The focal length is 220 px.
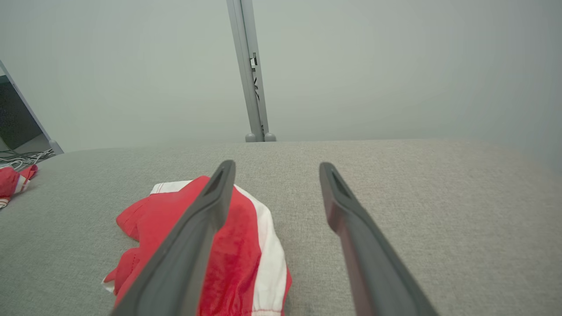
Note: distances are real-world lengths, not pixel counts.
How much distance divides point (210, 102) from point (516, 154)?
0.74 metres

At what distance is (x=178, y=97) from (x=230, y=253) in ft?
2.29

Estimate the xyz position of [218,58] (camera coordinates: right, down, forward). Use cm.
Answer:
(-17.7, -28.6, 63.0)

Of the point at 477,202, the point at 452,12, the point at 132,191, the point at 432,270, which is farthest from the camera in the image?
the point at 452,12

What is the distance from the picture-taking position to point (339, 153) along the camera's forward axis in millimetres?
369

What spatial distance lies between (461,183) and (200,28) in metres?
0.68

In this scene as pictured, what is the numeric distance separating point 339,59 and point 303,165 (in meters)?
0.38

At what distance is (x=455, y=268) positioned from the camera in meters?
0.18

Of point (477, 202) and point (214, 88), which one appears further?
point (214, 88)

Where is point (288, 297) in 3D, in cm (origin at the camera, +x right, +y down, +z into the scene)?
(0.8, 12.1, 17.9)

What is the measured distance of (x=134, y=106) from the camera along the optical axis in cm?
76.5

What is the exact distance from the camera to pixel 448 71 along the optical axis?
1.787 feet

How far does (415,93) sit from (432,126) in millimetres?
122

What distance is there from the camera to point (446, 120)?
61.0 centimetres

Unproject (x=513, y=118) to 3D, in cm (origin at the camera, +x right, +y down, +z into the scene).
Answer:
(66.5, -10.4, 57.1)

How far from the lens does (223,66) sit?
639 mm

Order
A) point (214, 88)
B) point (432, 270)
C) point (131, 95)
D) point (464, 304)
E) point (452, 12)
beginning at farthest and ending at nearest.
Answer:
1. point (131, 95)
2. point (214, 88)
3. point (452, 12)
4. point (432, 270)
5. point (464, 304)

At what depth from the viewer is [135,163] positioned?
40.8 centimetres

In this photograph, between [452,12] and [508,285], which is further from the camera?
[452,12]

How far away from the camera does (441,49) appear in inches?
20.53

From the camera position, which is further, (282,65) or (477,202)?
(282,65)

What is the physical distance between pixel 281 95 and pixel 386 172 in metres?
0.43

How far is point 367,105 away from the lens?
62.9 centimetres
